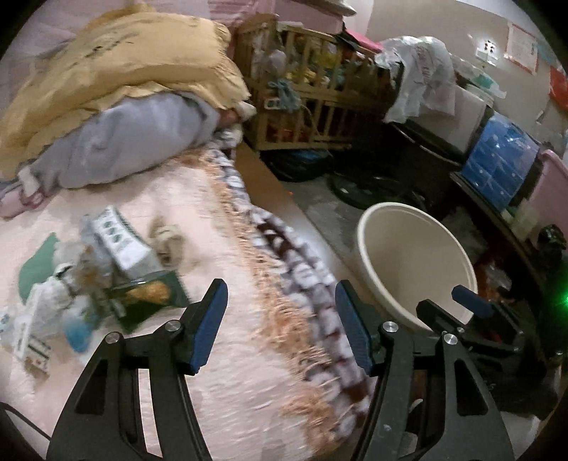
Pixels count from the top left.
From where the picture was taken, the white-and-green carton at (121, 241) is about 18.4 cm away.
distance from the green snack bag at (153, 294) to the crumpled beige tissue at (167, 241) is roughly 5.7 cm
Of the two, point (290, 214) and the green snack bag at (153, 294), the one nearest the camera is the green snack bag at (153, 294).
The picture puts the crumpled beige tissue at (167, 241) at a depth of 20.2 cm.
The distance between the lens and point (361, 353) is 7.3 cm.
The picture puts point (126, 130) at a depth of 25.1 cm.
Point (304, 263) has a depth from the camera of 23.7 cm.
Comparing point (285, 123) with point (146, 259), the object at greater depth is point (285, 123).
